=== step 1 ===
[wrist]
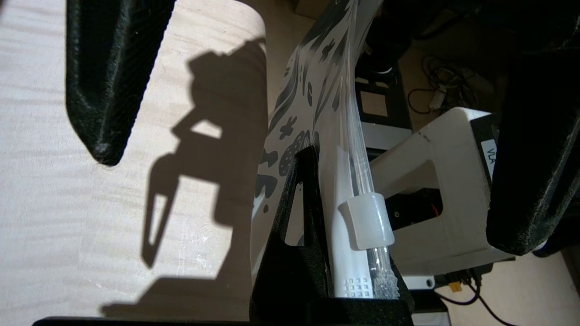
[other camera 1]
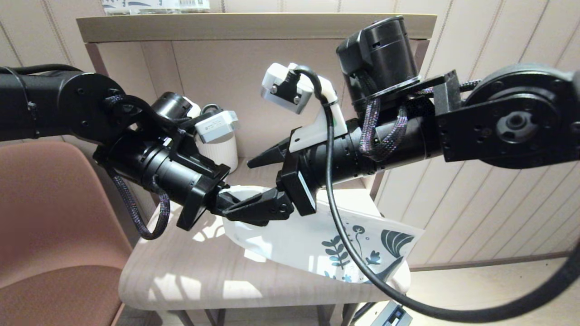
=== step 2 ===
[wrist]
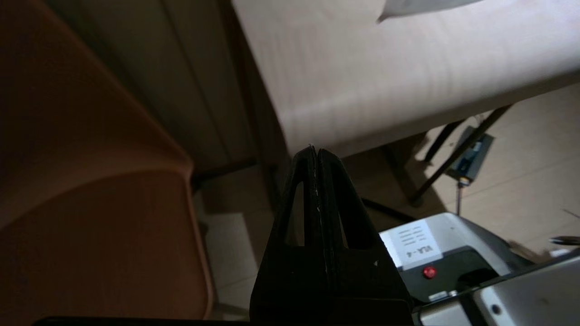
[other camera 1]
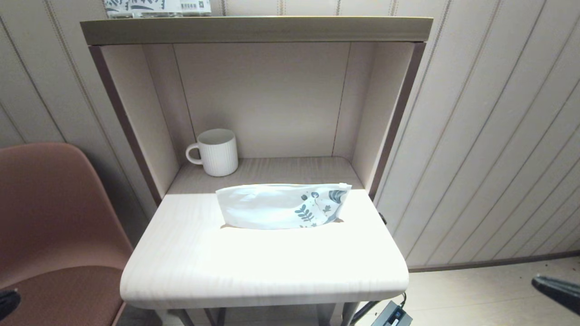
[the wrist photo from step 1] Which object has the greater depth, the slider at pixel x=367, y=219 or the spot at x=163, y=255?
the spot at x=163, y=255
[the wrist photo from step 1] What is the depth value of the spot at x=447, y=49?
about 1.606 m
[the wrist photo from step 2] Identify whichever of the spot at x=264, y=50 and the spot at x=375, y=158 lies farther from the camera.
the spot at x=375, y=158
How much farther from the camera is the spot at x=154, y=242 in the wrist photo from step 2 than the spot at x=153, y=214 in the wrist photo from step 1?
0.321 m
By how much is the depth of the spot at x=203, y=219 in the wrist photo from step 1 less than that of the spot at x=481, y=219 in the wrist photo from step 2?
0.801 m
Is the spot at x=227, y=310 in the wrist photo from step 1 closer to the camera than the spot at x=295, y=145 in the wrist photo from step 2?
yes
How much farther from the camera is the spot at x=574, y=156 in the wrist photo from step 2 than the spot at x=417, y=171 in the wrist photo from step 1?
0.750 m
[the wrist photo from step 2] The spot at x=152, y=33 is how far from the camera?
about 0.560 m
